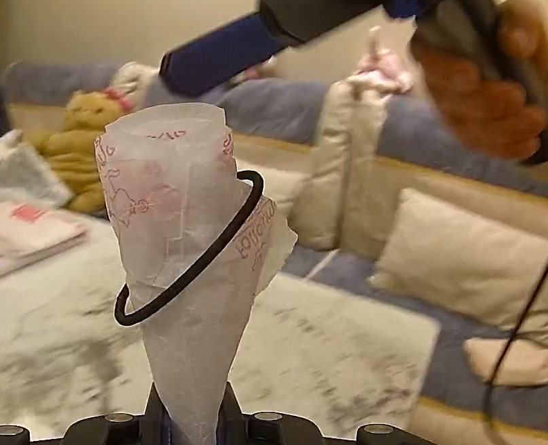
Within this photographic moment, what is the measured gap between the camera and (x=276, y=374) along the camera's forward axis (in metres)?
0.35

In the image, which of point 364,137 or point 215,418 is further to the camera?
point 364,137

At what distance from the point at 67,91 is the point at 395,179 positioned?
1.27 metres

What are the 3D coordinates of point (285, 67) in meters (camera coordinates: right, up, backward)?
(0.051, 0.535, -1.697)

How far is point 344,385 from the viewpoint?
344mm

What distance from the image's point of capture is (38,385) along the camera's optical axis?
0.29 meters

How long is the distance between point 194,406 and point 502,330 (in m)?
1.21

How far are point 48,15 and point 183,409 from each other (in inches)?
94.18

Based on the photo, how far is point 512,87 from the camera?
0.21 m

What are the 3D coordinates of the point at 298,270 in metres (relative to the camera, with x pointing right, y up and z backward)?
(0.065, -0.126, -1.333)

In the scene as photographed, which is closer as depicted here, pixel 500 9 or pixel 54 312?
pixel 500 9

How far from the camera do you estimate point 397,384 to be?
0.35 m

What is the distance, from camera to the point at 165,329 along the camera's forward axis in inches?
4.00

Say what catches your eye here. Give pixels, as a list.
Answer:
- rolled white shopping bag (184, 238)
- sofa (456, 154)

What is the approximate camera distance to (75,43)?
2.00 meters

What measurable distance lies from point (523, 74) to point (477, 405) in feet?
2.65

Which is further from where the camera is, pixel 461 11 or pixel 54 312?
pixel 54 312

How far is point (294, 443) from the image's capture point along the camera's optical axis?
3.43 inches
